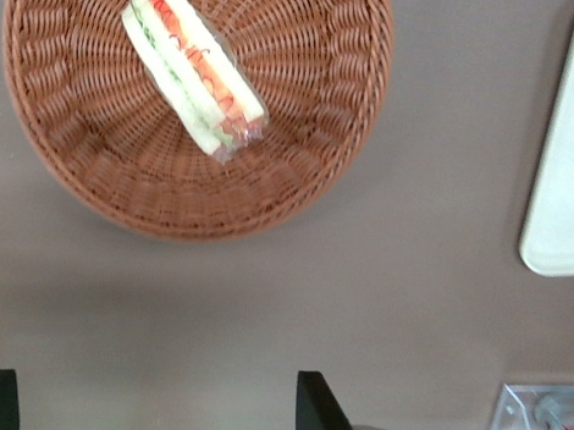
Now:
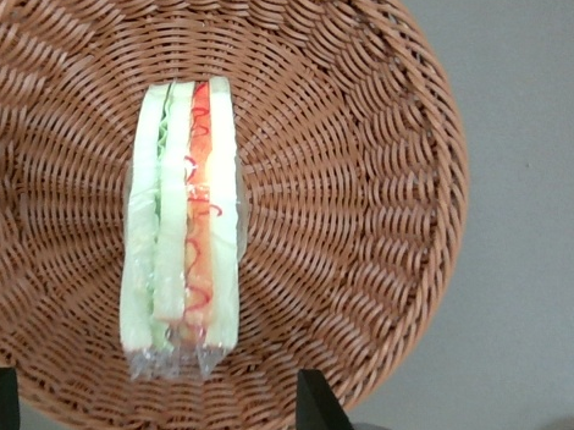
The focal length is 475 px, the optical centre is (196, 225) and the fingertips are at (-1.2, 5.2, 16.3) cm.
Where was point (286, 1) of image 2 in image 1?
out of view
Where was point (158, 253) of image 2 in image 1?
[191, 97]
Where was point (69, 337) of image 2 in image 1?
[192, 194]
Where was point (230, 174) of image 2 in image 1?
[199, 25]
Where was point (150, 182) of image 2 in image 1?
[161, 65]
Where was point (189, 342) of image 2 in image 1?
[238, 128]
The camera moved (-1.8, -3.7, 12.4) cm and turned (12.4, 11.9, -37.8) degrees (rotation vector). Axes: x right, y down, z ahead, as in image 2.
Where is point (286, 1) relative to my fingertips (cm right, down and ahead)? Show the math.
Same point in image 1: out of view, so can't triangulate
Depth ~ 25.4 cm
Right of the camera = (x - centre x) * depth / focal length = (286 - 196) * 25.4 / 475 = 4.8 cm
Down from the camera = (y - centre y) * depth / focal length = (1 - 225) * 25.4 / 475 = -12.0 cm
Offset = (right, down, depth) - fingertips = (4.8, -12.0, 25.4) - (-1.2, 5.2, 16.3) = (6.0, -17.2, 9.1) cm
If I closed now, would that point be between the fingertips? no
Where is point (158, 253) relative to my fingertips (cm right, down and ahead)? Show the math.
Same point in image 1: (191, 97)
Lens distortion: small
With the camera's turn undone = (191, 97) rotated by (-12.4, -11.9, 37.8) degrees = (145, 187)
Parallax in y = 187 - 253 = -66 px
Pixels from centre = 187 - 225 = -38 px
Depth = (focal length * move down - pixels from centre * move ahead) / parallax = (475 * (-3.7) - (-38) * 12.4) / (-66) = (-1757.5 - (-471.2)) / (-66) = -1286.3 / (-66) = 19.5 cm
Right of the camera = (x - centre x) * depth / focal length = (158 - 196) * 19.5 / 475 = -1.6 cm
Down from the camera = (y - centre y) * depth / focal length = (253 - 225) * 19.5 / 475 = 1.1 cm
Offset = (right, down, depth) - fingertips = (-1.6, 1.1, 19.5) - (-1.2, 5.2, 16.3) = (-0.4, -4.1, 3.2) cm
If I closed now, would that point be between the fingertips? no
